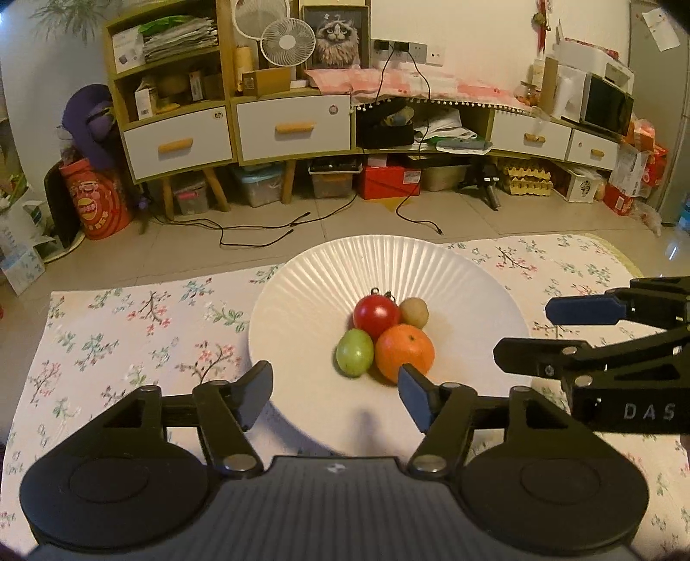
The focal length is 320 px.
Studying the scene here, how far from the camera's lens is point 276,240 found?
0.951m

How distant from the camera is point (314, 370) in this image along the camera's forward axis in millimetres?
215

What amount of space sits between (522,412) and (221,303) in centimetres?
26.9

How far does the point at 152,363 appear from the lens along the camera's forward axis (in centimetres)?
24.0

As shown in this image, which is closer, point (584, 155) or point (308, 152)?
point (308, 152)

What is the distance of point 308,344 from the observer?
23.3cm

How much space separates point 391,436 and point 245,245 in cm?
85.5

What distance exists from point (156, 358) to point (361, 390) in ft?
0.573

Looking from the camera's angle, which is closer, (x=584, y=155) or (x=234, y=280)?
(x=234, y=280)

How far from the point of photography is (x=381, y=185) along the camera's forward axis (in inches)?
42.98

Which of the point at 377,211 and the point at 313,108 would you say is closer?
the point at 313,108

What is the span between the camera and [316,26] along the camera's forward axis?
856 mm

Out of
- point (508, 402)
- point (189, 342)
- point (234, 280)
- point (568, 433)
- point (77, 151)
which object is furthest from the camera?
point (77, 151)

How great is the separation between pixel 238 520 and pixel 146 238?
1170mm

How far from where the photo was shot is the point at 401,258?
0.956 ft

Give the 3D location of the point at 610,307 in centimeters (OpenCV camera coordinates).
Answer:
(14.7, 0.6, 12.5)

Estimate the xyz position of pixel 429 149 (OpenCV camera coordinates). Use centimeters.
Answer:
(32.4, -50.2, 99.4)

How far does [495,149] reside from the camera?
3.411ft

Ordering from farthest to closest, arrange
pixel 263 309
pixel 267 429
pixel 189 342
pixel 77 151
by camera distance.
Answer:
1. pixel 77 151
2. pixel 189 342
3. pixel 263 309
4. pixel 267 429

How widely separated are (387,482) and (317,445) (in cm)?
15.4

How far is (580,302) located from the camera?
0.140 m

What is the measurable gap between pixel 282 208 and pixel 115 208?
663 millimetres

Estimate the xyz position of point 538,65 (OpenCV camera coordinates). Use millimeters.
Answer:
(907, -1027, 936)
